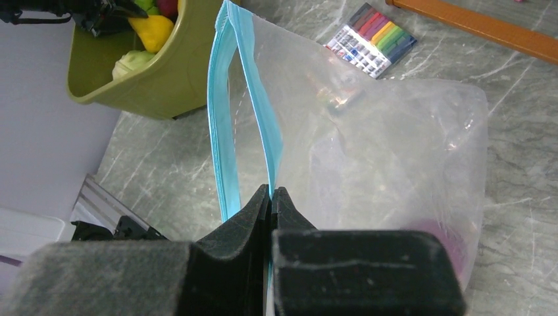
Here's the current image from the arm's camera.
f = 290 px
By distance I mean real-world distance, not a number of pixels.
Between the point at [366, 170] and the point at [431, 93], what's the distance?
That's roughly 116 mm.
Report the depth value at the point at [541, 26].
The camera is 308 mm from the point at [541, 26].
what is the distance from camera to the point at [161, 153] minus the distance to the point at [392, 21]
Estimated 182 mm.
1000 mm — is the point at [70, 131] closer than that to the camera?
yes
Need to know if the point at [431, 93] is further from the camera than the point at [250, 190].
no
Estimate the real-world distance between the point at [541, 26] and the point at [250, 190].
Just about 411 mm.
